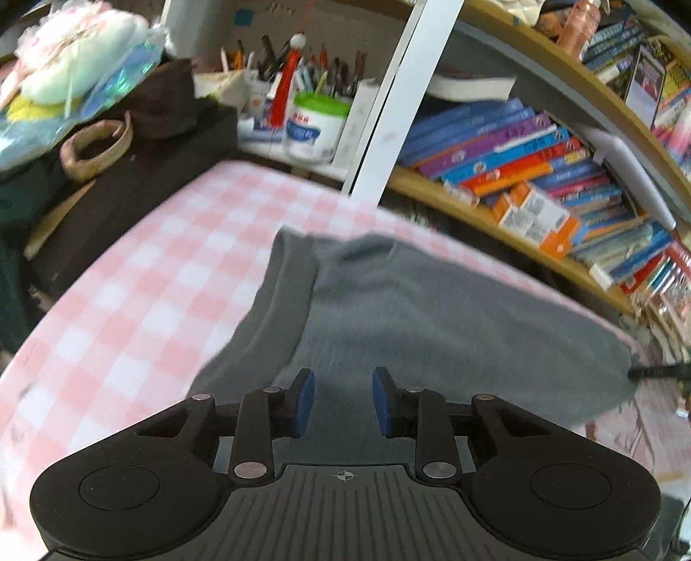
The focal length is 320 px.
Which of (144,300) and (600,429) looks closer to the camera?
(144,300)

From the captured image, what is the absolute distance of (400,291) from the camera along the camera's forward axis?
28.9cm

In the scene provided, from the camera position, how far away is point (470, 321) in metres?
0.296

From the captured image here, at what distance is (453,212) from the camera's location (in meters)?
0.436

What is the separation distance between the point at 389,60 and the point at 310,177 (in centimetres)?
27.5

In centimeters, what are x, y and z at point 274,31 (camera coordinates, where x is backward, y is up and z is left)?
(-48.1, 54.5, 14.7)

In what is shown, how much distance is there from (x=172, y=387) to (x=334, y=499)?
0.162 metres

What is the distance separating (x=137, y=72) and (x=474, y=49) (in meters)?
0.578

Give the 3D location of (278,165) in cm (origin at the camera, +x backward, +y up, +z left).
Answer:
(-47.1, 20.9, 10.6)

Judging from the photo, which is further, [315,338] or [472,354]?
[472,354]

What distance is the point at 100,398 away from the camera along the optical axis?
0.485 feet

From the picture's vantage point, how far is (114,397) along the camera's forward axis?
0.152 m

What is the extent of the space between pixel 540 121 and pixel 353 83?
326 millimetres

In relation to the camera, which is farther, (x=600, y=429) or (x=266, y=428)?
(x=600, y=429)

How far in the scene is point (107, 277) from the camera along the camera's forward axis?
20.7 centimetres

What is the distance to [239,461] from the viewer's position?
6.2 centimetres

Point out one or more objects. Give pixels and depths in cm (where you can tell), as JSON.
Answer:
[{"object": "grey garment", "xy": [432, 315], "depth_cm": 28.1}, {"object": "pink checked cloth", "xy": [143, 276], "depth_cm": 22.1}, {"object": "ribbed band", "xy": [281, 294]}, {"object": "pen pots", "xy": [320, 125], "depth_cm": 41.7}]

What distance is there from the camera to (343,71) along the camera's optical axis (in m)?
0.496
